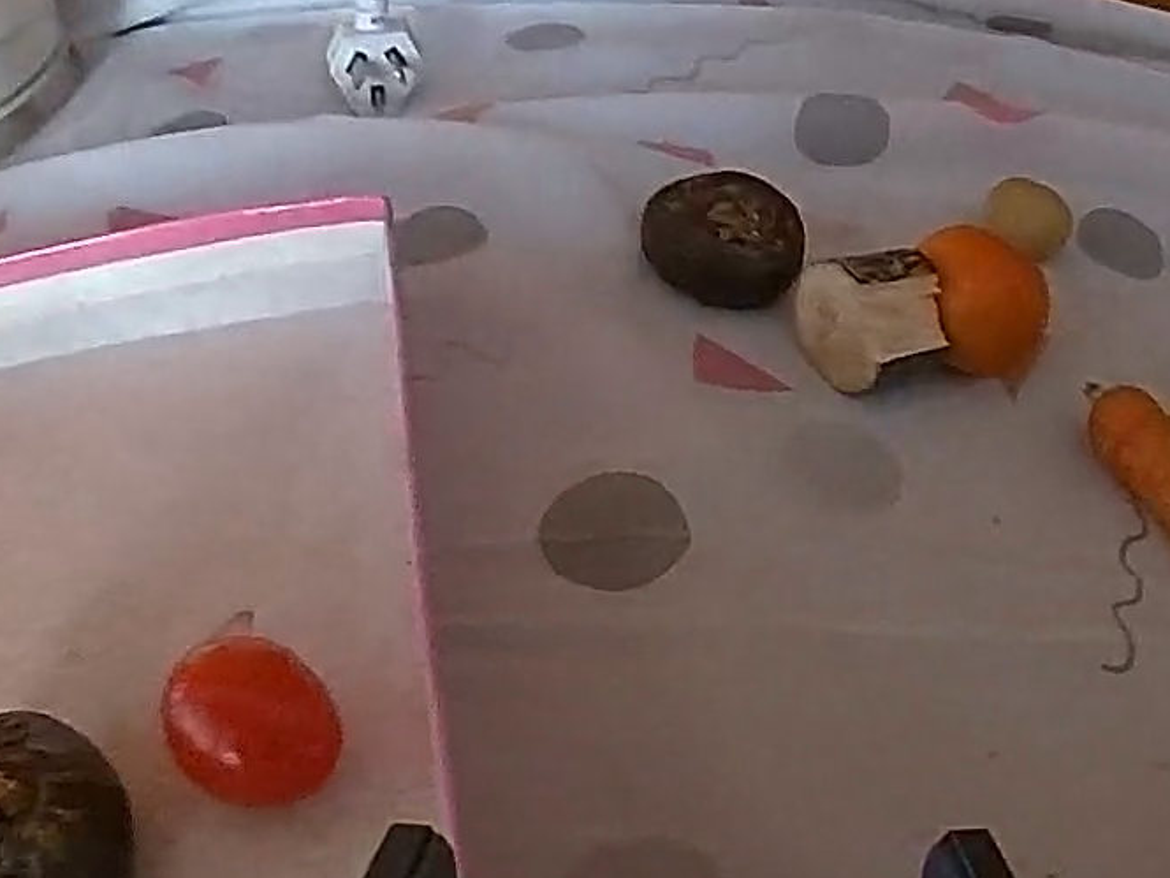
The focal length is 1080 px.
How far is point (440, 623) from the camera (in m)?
0.200
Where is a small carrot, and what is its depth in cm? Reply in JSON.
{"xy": [1137, 444], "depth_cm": 24.3}
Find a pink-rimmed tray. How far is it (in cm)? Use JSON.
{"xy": [4, 484], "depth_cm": 21.4}
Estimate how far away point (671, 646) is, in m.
0.202
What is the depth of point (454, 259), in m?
0.275
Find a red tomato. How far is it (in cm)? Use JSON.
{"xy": [248, 715], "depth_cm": 15.7}
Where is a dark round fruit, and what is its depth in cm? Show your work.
Position in the image: (716, 229)
Edges: (641, 240), (804, 240)
Apparent size = 804 - 641 = 163 px
Actual size: about 4.2 cm
Distance from the camera = focal length * actual size / apparent size = 1080 * 4.2 / 163 = 27.8 cm
